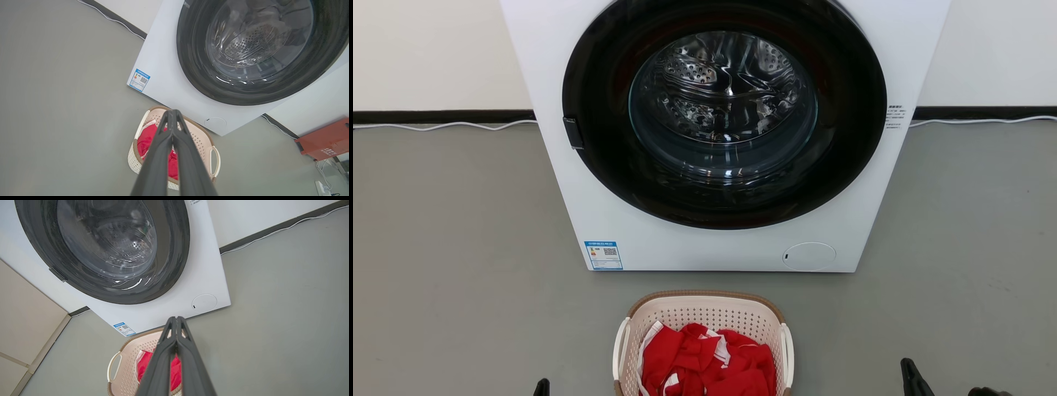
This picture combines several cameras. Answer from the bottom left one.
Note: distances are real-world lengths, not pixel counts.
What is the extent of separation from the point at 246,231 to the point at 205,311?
2.388 ft

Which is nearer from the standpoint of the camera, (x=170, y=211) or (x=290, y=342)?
(x=170, y=211)

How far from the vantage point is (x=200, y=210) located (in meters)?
0.38

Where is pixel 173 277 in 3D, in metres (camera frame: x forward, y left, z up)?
(0.484, 0.004, 0.113)

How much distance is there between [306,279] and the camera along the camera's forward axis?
0.56 m

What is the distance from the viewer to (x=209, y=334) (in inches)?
23.60

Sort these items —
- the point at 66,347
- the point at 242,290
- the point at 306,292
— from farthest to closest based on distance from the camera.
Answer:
the point at 66,347 → the point at 242,290 → the point at 306,292

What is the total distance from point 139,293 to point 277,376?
0.54 metres

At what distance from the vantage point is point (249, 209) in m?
0.84

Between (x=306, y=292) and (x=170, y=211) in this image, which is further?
(x=306, y=292)

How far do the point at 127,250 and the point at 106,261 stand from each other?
0.10 meters

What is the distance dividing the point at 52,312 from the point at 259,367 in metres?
1.78

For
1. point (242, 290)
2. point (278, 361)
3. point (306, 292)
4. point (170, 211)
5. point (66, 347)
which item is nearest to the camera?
point (170, 211)

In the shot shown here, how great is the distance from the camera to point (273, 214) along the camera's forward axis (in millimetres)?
860

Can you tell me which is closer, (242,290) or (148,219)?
(148,219)

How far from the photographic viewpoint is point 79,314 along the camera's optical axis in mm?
1505

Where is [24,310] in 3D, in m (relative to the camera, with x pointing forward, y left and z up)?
(1.114, 1.314, -0.012)

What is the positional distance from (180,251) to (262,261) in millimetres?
614

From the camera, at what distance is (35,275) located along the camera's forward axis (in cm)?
116.2

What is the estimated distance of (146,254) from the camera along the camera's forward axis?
479 millimetres

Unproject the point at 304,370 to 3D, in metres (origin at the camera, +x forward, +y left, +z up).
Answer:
(0.371, -0.378, -0.180)

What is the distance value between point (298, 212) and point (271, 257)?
1.480ft

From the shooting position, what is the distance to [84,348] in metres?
0.99
